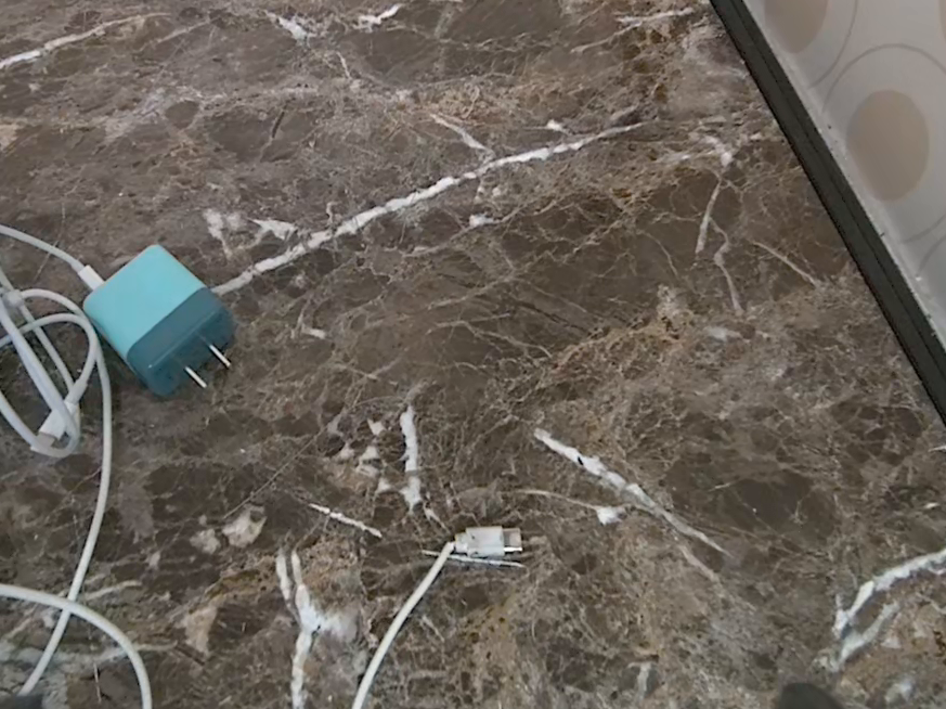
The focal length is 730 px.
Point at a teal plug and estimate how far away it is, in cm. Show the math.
Position in the image: (157, 311)
Edge pixels: (118, 271), (203, 366)
Size in the image = √((203 - 118)² + (366 - 271)²) = 127 px
Physical size ≈ 5.1 cm
Depth = focal length · physical size / size in the image = 730 · 5.1 / 127 = 29.3 cm
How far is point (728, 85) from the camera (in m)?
0.401
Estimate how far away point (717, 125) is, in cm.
38.7
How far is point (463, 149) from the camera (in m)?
0.371
